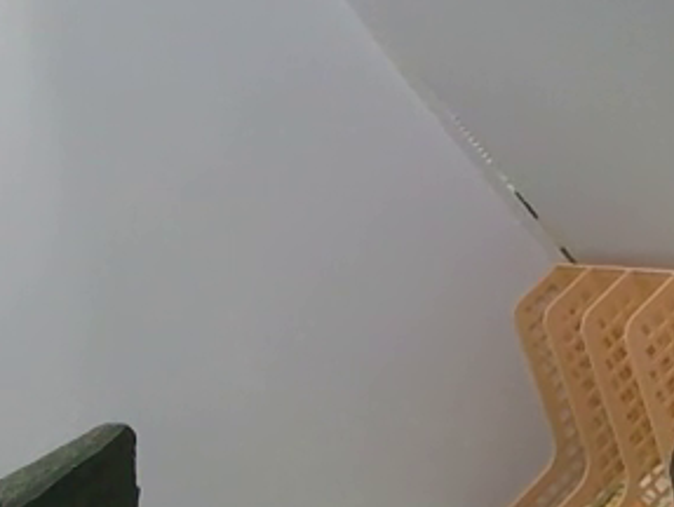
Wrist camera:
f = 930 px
(1) In this picture, how far from the camera is the spot at (419, 271)?
A: 1554 mm B: 1046 mm
Solution: B
(2) Please compare the spot at (651, 367) and the spot at (358, 203) and say which is nearer to the camera.
A: the spot at (651, 367) B: the spot at (358, 203)
Solution: A
(3) Nearer to camera: the spot at (665, 186), or the spot at (85, 64)?
A: the spot at (665, 186) B: the spot at (85, 64)
Solution: A
